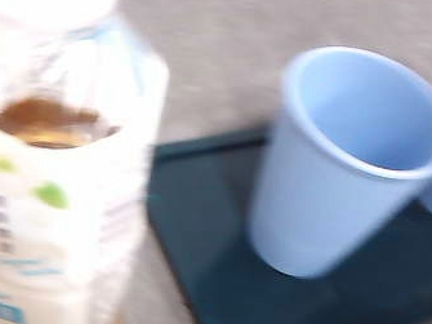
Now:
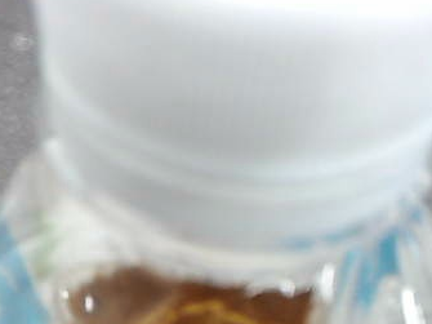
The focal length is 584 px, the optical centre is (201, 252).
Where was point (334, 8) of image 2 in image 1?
out of view
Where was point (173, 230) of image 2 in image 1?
hidden
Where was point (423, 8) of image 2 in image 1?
out of view
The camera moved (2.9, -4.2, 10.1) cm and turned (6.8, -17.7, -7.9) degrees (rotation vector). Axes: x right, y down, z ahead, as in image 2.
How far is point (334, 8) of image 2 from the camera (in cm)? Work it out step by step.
Match in image 1: out of view, so can't triangulate
Depth ≈ 37.0 cm
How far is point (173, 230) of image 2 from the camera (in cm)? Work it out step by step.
Match in image 1: hidden, so can't triangulate
Depth ≈ 30.3 cm
